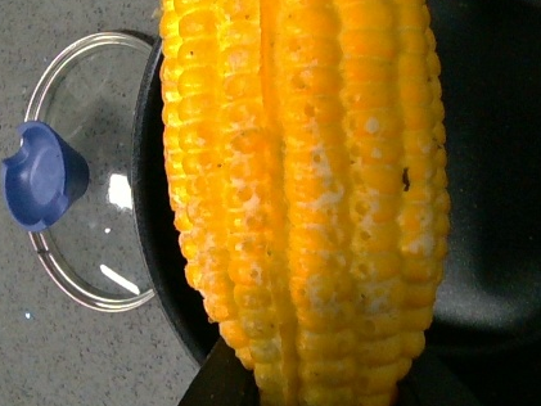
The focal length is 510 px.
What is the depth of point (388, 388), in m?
0.07
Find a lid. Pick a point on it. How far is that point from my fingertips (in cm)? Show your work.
Where the fingertips would meet: pixel (296, 309), depth ≈ 10.0 cm
Lid: pixel (85, 93), depth ≈ 32.0 cm
Ahead = object depth - fingertip depth = 32.0 - 10.0 = 22.0 cm
Right of the fingertips ≈ -11.5 cm
Down from the fingertips ≈ -8.6 cm
Straight-line distance = √(ahead² + right² + down²) = √(22.0² + (-11.5)² + (-8.6)²) = 26.3 cm
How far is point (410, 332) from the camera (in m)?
0.07
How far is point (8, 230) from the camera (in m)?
0.38
